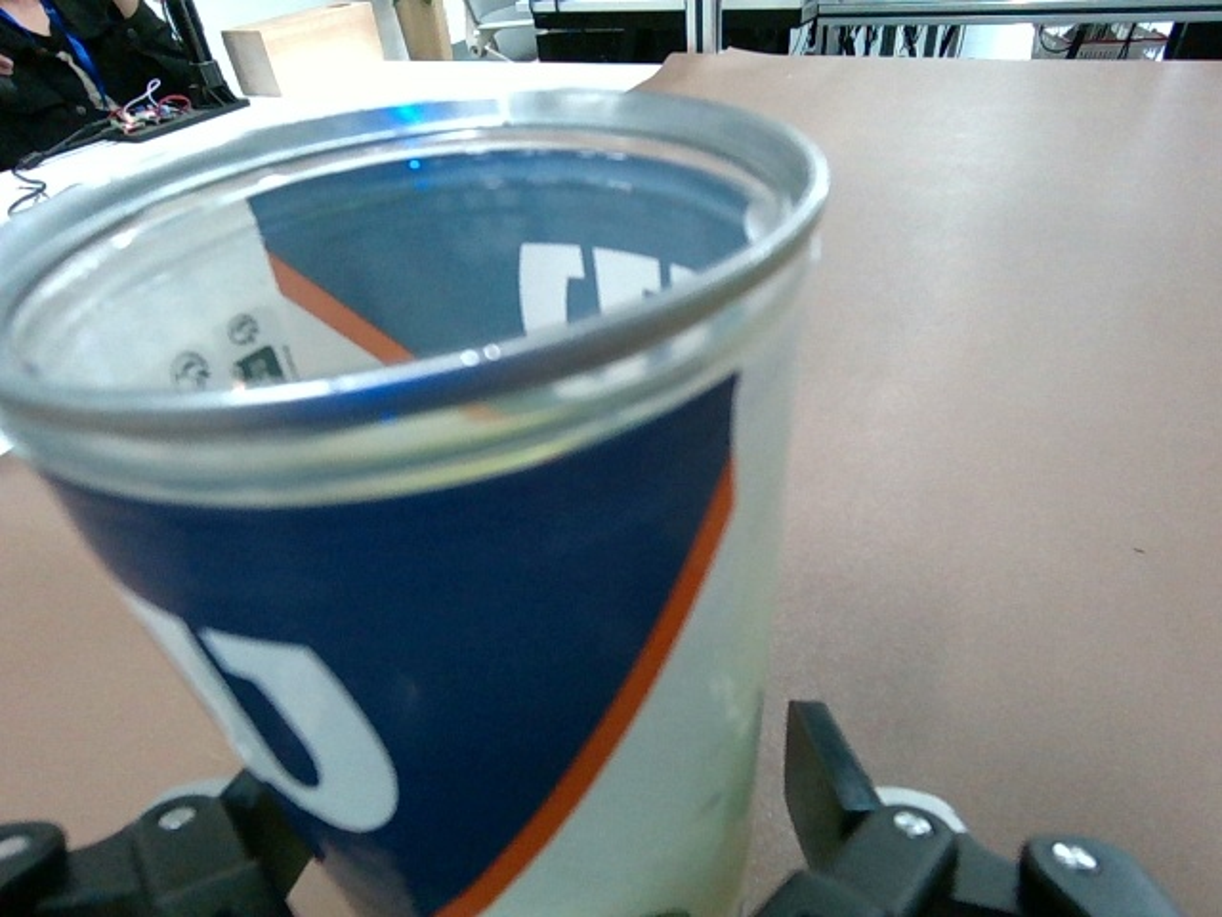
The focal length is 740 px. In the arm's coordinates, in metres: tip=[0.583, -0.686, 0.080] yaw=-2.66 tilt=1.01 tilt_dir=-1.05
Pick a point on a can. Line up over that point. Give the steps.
Can: at (442, 575)
Where the gripper would land: (604, 902)
Error right in the image ≈ -0.003 m
Error up in the image ≈ -0.033 m (measured in the arm's xy plane; from this camera angle, the point appears above the landing spot)
Image right, in the arm's axes = (cos(yaw), sin(yaw)) = (cos(-2.66), sin(-2.66)) = (-0.886, -0.463)
Image up, in the arm's axes = (-sin(yaw), cos(yaw)) = (0.463, -0.886)
Move = error right × image right + error up × image up = -0.003 × (-0.886, -0.463) + (-0.033) × (0.463, -0.886) = (-0.013, 0.031) m
New position = tip + move = (0.583, -0.686) + (-0.013, 0.031) = (0.570, -0.655) m
Length of the move = √((-0.013)² + 0.031²) = 0.034 m
Lined up already (within 0.02 m)? 0.034 ≥ 0.02, so no
